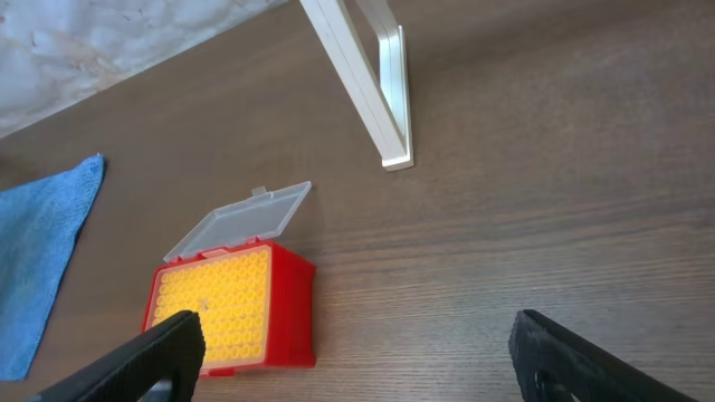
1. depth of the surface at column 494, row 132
The surface at column 494, row 132 sits about 29.6 centimeters away.
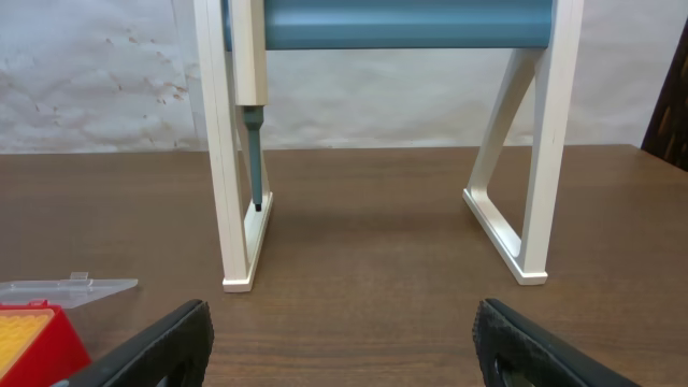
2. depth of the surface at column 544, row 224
The surface at column 544, row 224 sits about 32.1 centimeters away.
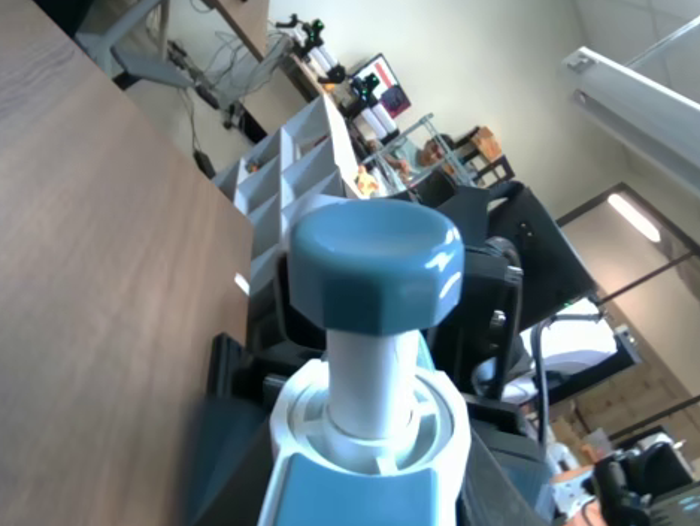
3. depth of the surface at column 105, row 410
The surface at column 105, row 410 sits about 43.1 centimeters away.
